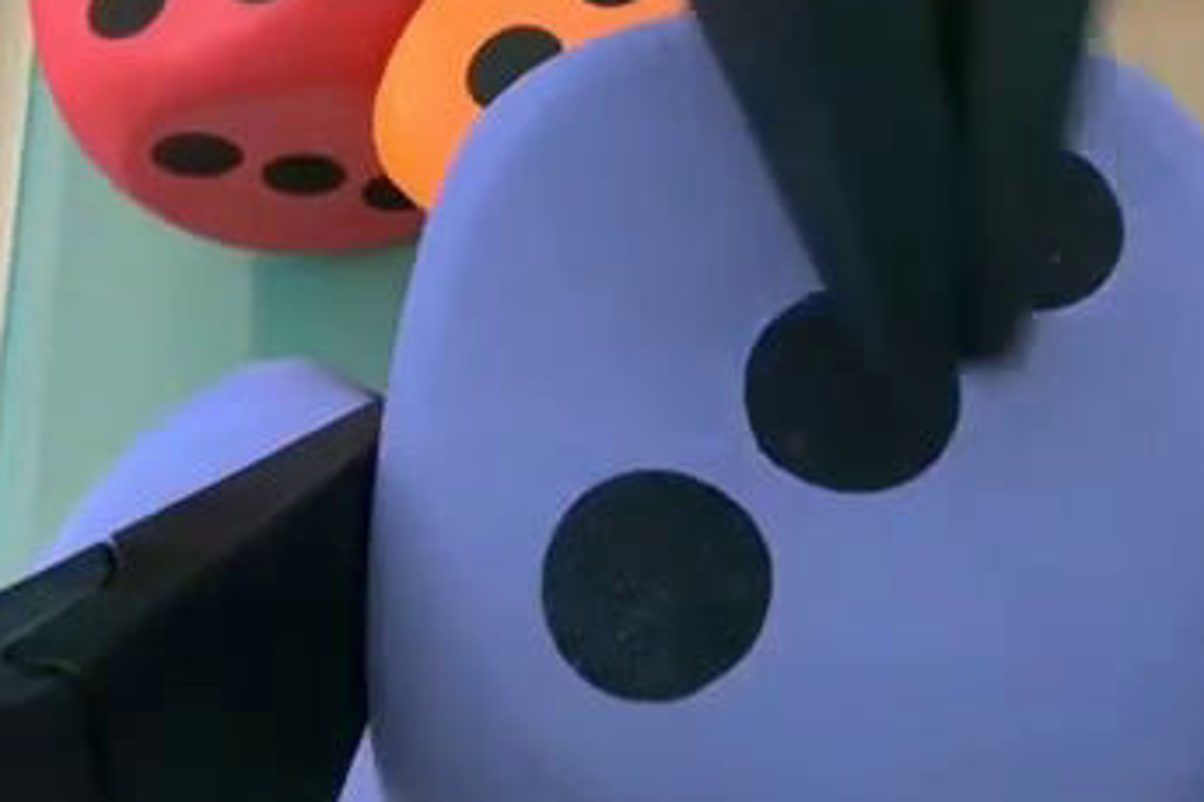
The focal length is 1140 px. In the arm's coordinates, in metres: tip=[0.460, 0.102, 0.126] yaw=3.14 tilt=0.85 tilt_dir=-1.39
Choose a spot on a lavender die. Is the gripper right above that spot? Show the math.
Lavender die: at (834, 537)
Going straight down, the gripper lands at: (838, 430)
Error right in the image ~ 0.003 m
Error up in the image ~ -0.017 m
Image right, in the arm's axes = (cos(yaw), sin(yaw)) = (cos(3.14), sin(3.14)) = (-1.000, 0.002)
Image up, in the arm's axes = (-sin(yaw), cos(yaw)) = (-0.002, -1.000)
Move = error right * image right + error up * image up = 0.003 * (-1.000, 0.002) + (-0.017) * (-0.002, -1.000) = (-0.003, 0.017) m
Goal = tip + move = (0.460, 0.102) + (-0.003, 0.017) = (0.457, 0.119) m
Length of the move = sqrt((-0.003)**2 + 0.017**2) = 0.017 m
Lined up (within 0.02 m)? 0.017 < 0.02, so yes
